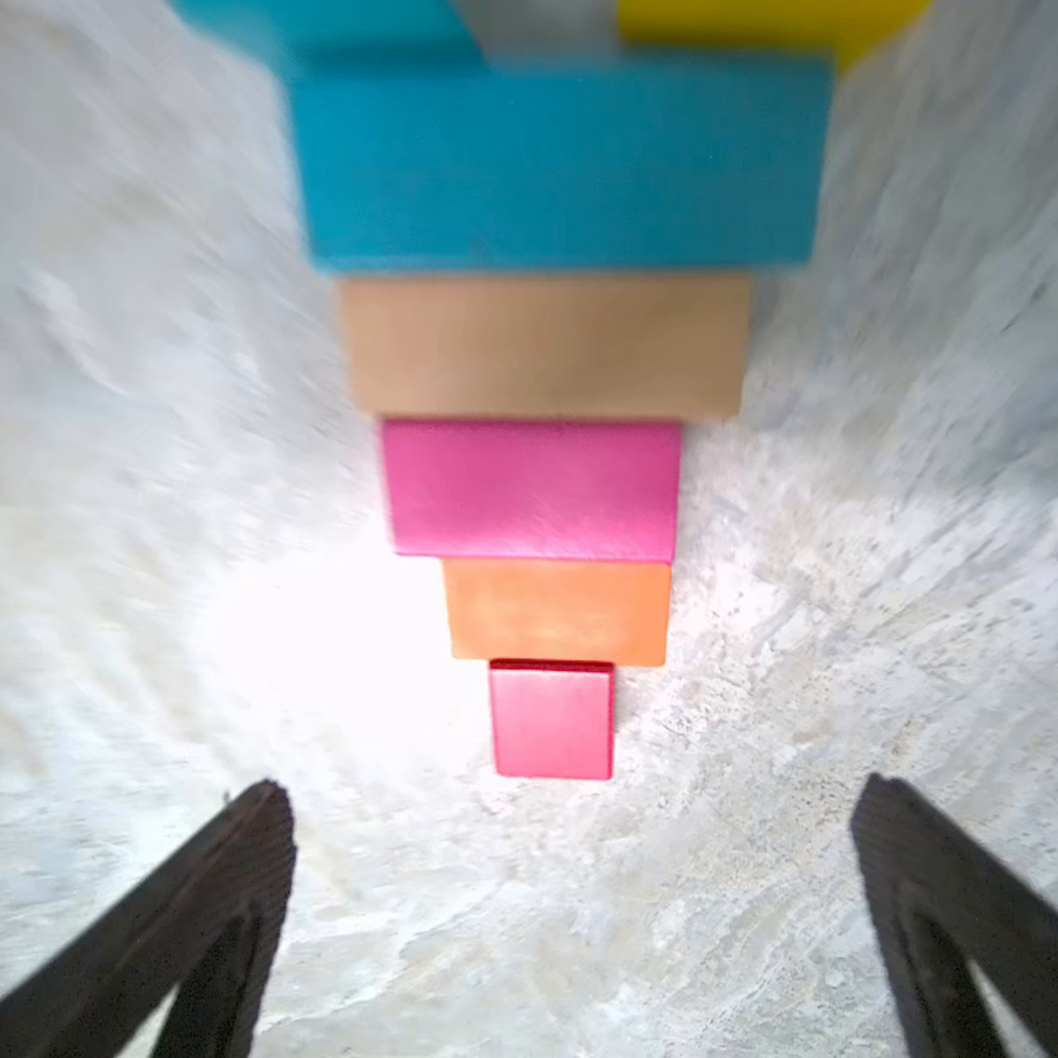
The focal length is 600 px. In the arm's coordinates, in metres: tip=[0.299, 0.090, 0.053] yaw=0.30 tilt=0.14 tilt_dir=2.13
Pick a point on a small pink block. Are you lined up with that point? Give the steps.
Small pink block: pixel (494, 490)
Going straight down, the gripper lands at: (574, 690)
Offset right in the picture ≈ -0.016 m
Offset up in the picture ≈ 0.047 m
Picture right, in the arm's axes = (cos(yaw), sin(yaw)) = (cos(0.30), sin(0.30)) = (0.955, 0.296)
Picture up, in the arm's axes = (-sin(yaw), cos(yaw)) = (-0.296, 0.955)
Move = offset right × picture right + offset up × picture up = -0.016 × (0.955, 0.296) + 0.047 × (-0.296, 0.955) = (-0.029, 0.040) m
New position = tip + move = (0.299, 0.090) + (-0.029, 0.040) = (0.270, 0.130) m
Distance to move = √((-0.029)² + 0.040²) = 0.049 m
Lined up (within 0.02 m)? 0.049 ≥ 0.02, so no
